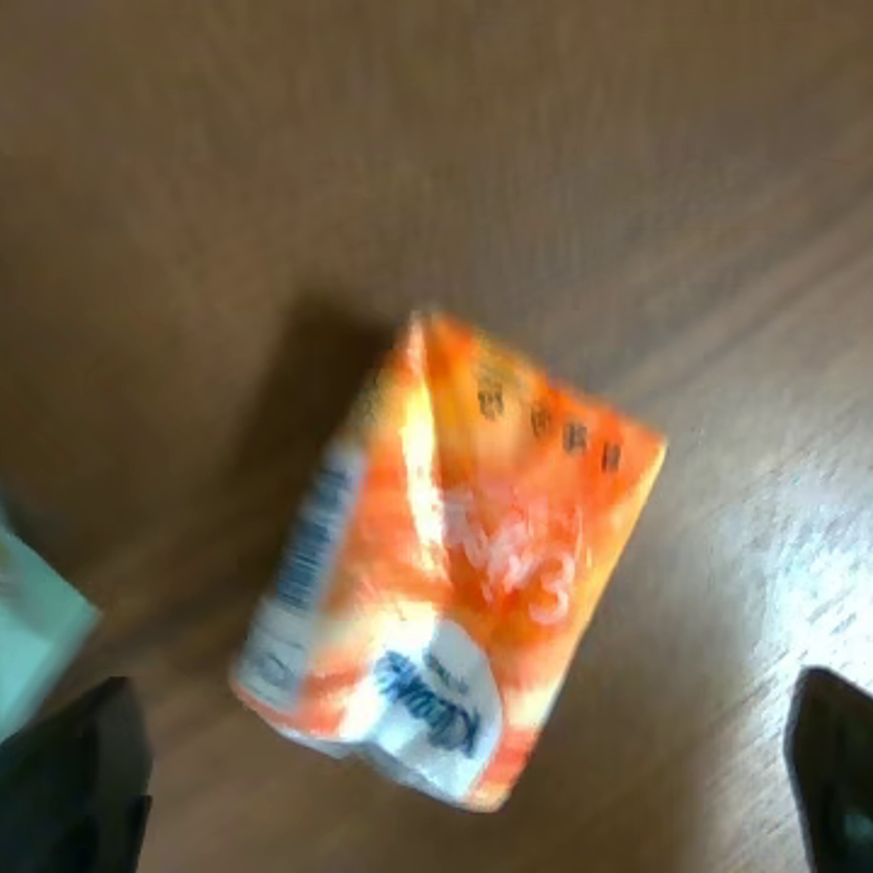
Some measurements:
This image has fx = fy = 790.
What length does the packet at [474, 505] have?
It's about 7.5cm long.
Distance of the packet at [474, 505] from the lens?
It's 13.6cm away.
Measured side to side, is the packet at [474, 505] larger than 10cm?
No
